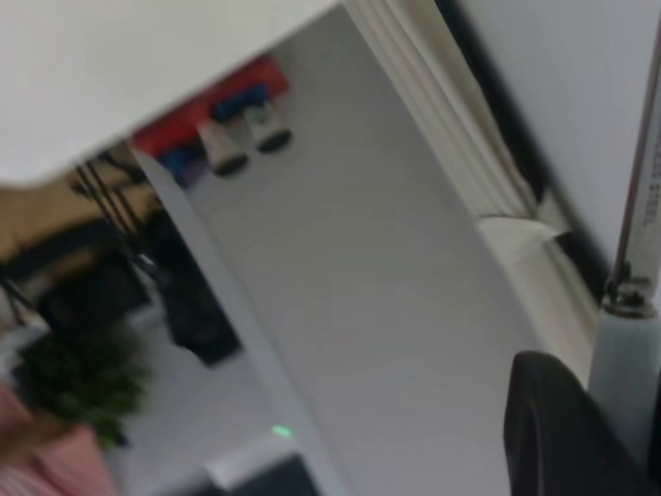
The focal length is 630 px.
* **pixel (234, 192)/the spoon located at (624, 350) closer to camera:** The spoon located at (624, 350)
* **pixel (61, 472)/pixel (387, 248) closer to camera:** Pixel (387, 248)
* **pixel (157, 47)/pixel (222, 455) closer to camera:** Pixel (157, 47)
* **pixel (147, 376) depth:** 2.36 m
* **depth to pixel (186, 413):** 2.37 m
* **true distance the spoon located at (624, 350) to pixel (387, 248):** 1.38 m
